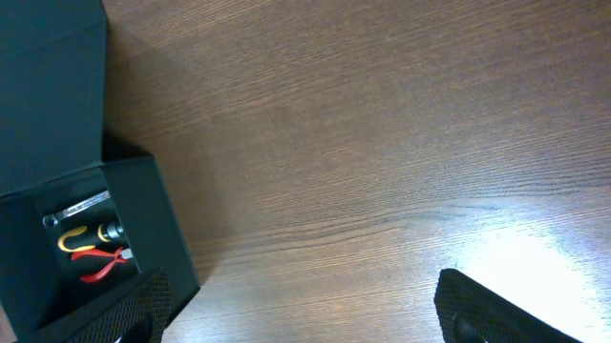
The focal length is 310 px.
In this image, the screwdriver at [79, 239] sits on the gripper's left.
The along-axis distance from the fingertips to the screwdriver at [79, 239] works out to 9 inches.
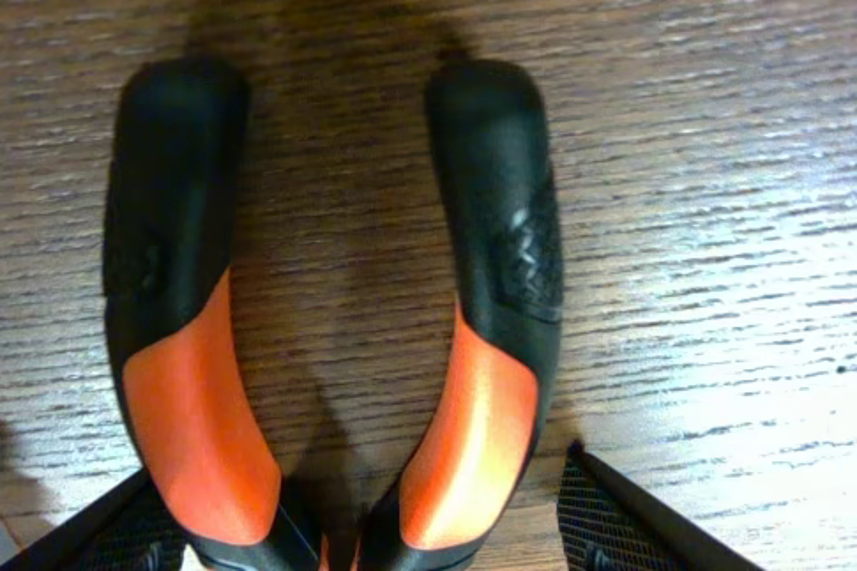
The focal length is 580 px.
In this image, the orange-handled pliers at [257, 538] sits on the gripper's left.
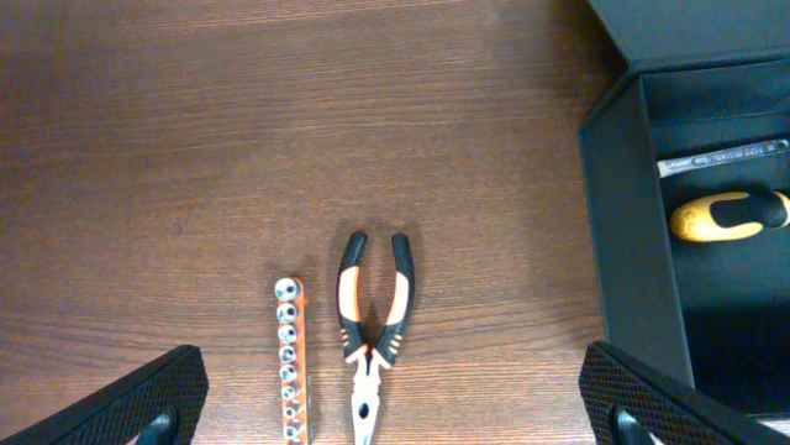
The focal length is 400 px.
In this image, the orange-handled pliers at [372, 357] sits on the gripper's left.
